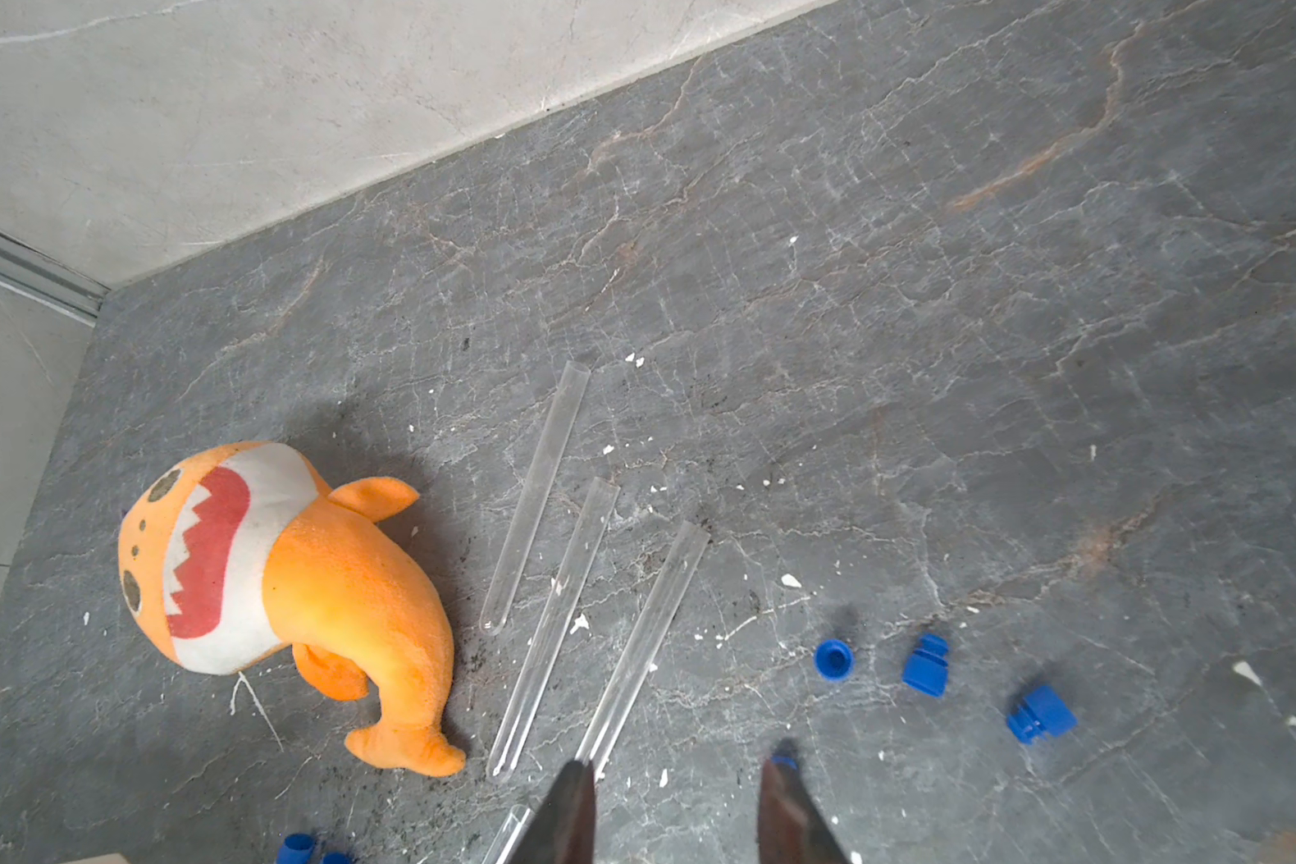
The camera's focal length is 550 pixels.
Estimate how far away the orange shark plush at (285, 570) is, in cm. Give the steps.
Actual span ≈ 18.4 cm
Edge pixels: (143, 496), (452, 657)
Span in pixels = sqrt((452 - 143)^2 + (657 - 496)^2) = 348 px
Depth = focal length * actual span / span in pixels = 550 * 18.4 / 348 = 29.1 cm
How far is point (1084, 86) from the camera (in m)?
0.27
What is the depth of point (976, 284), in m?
0.26
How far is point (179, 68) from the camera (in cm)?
41.1
